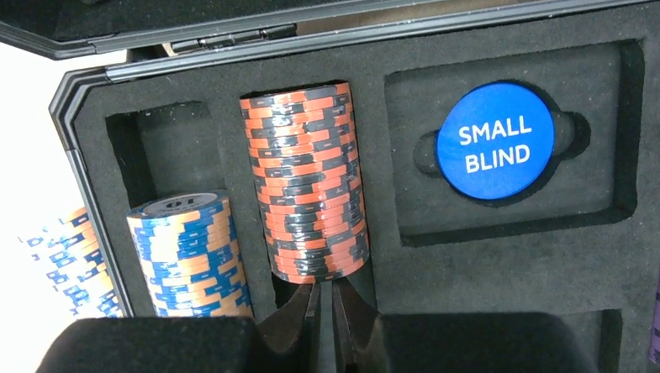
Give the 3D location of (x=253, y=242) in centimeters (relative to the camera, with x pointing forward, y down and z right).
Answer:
(14.5, 2.2, -3.0)

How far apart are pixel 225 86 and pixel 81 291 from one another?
121 millimetres

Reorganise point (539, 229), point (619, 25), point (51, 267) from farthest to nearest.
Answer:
point (51, 267) > point (539, 229) > point (619, 25)

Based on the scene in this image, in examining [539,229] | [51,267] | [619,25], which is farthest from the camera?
[51,267]

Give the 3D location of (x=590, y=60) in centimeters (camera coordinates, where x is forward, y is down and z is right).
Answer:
(13.6, -4.7, 9.8)

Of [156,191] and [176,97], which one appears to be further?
[156,191]

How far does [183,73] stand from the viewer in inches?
5.09

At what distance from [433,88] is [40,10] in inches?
5.37

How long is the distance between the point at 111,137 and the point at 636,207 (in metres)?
0.20

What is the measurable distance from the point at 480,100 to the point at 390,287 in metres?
0.08

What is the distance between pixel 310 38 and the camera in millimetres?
124

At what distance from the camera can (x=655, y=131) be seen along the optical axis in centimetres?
13.1

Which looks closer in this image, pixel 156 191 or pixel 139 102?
pixel 139 102

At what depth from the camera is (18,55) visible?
6.96 inches

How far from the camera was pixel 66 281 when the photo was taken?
0.544 feet

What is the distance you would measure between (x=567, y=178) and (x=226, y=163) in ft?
0.45

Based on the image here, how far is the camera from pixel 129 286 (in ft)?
0.50

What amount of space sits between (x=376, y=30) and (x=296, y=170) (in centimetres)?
5.4

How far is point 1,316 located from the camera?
217 mm

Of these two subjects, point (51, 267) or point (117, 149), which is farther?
point (51, 267)

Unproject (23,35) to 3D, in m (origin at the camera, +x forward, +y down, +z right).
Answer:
(0.116, -0.048, -0.098)

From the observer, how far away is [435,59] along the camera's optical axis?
12.7 cm

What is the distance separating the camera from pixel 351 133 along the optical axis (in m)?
0.13
